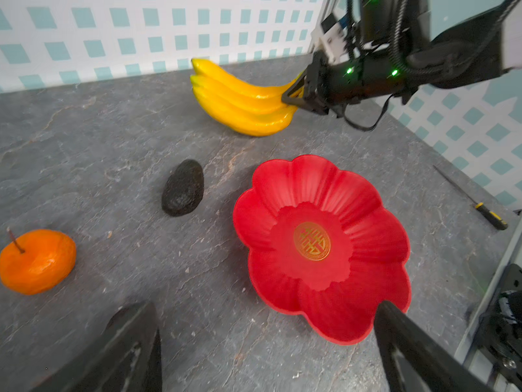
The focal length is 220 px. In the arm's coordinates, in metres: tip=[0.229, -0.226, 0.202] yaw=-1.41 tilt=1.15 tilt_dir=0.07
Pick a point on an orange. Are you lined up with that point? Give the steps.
Orange: pixel (35, 261)
Spot straight below the gripper: (225, 356)
Gap right in the image ≈ -0.199 m
Gap up in the image ≈ 0.070 m
Image right, in the arm's axes = (cos(yaw), sin(yaw)) = (cos(-1.41), sin(-1.41)) = (0.160, -0.987)
Image up, in the arm's axes = (-sin(yaw), cos(yaw)) = (0.987, 0.160)
Move = gap right × image right + gap up × image up = -0.199 × (0.160, -0.987) + 0.070 × (0.987, 0.160) = (0.037, 0.208) m
New position = tip + move = (0.229, -0.226) + (0.037, 0.208) = (0.266, -0.018) m
Length of the move = √(0.037² + 0.208²) = 0.211 m
Lined up (within 0.02 m)? 0.211 ≥ 0.02, so no
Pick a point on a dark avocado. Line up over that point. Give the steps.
Dark avocado: pixel (183, 188)
Spot straight below the gripper: (225, 356)
Gap right in the image ≈ -0.077 m
Gap up in the image ≈ 0.169 m
Image right, in the arm's axes = (cos(yaw), sin(yaw)) = (cos(-1.41), sin(-1.41)) = (0.160, -0.987)
Image up, in the arm's axes = (-sin(yaw), cos(yaw)) = (0.987, 0.160)
Move = gap right × image right + gap up × image up = -0.077 × (0.160, -0.987) + 0.169 × (0.987, 0.160) = (0.154, 0.103) m
New position = tip + move = (0.229, -0.226) + (0.154, 0.103) = (0.383, -0.123) m
Length of the move = √(0.154² + 0.103²) = 0.185 m
Already lined up (within 0.02 m)? 0.185 ≥ 0.02, so no
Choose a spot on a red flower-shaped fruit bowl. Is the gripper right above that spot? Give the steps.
Red flower-shaped fruit bowl: pixel (320, 190)
Spot straight below the gripper: (225, 356)
Gap right in the image ≈ 0.141 m
Gap up in the image ≈ 0.221 m
Image right, in the arm's axes = (cos(yaw), sin(yaw)) = (cos(-1.41), sin(-1.41)) = (0.160, -0.987)
Image up, in the arm's axes = (-sin(yaw), cos(yaw)) = (0.987, 0.160)
Move = gap right × image right + gap up × image up = 0.141 × (0.160, -0.987) + 0.221 × (0.987, 0.160) = (0.241, -0.104) m
New position = tip + move = (0.229, -0.226) + (0.241, -0.104) = (0.470, -0.330) m
Length of the move = √(0.241² + (-0.104)²) = 0.262 m
Lined up (within 0.02 m)? 0.262 ≥ 0.02, so no
